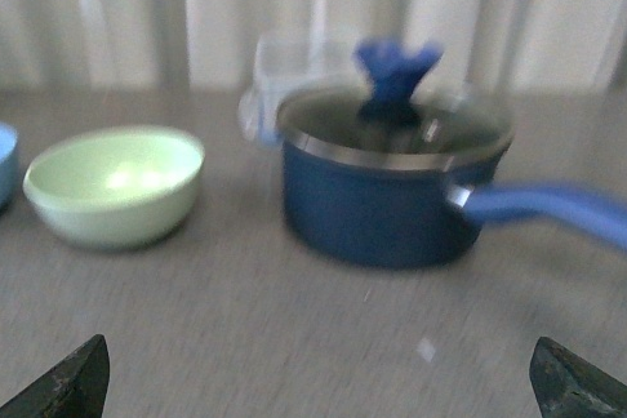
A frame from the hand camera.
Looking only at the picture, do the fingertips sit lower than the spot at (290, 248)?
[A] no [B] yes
[B]

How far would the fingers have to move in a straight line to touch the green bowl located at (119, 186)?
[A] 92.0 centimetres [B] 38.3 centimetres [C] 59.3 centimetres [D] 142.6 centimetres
[B]

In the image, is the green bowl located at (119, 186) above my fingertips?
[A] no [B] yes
[B]

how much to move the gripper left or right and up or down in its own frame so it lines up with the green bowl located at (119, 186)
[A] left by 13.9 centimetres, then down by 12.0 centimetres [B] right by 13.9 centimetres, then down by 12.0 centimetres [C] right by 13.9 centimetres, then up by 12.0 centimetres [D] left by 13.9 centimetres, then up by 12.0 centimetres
[A]

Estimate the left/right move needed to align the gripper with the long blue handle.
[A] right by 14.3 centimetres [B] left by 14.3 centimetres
[A]

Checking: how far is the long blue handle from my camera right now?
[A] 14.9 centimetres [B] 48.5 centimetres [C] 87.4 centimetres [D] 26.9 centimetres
[D]

